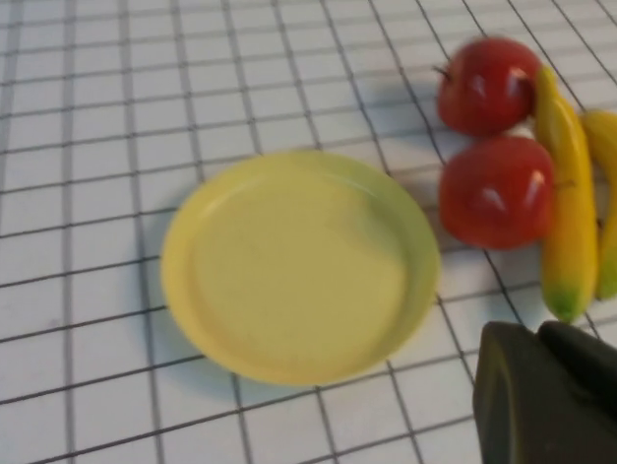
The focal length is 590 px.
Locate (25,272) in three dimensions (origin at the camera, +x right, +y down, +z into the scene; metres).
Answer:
(-0.195, 0.028, 0.409)

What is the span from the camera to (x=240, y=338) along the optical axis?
38.5 cm

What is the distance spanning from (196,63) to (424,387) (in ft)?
1.156

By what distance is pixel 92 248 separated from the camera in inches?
16.67

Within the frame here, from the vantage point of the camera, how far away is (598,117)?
463 millimetres

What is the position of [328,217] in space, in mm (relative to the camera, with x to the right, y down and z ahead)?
(15, -11, 446)

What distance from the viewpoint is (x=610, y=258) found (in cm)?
39.1

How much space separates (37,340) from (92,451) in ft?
0.276

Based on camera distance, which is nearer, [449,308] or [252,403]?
[252,403]

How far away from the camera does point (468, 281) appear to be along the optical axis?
0.422 m

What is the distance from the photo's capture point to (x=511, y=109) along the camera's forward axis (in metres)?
0.446

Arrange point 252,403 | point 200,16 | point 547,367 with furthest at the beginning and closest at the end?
point 200,16
point 252,403
point 547,367

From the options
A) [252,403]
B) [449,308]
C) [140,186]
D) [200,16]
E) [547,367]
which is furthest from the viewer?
[200,16]

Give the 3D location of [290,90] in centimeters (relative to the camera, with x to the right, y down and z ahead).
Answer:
(-1.6, -12.7, 53.3)

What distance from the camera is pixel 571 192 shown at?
406 mm

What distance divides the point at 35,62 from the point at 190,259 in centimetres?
26.9

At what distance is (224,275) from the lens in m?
0.413

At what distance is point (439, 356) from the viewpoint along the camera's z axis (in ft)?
1.275

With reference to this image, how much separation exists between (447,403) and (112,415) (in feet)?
0.669

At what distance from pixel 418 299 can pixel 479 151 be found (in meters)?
0.108

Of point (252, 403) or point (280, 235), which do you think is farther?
point (280, 235)

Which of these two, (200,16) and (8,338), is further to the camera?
(200,16)

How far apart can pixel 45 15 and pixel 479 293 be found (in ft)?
1.570
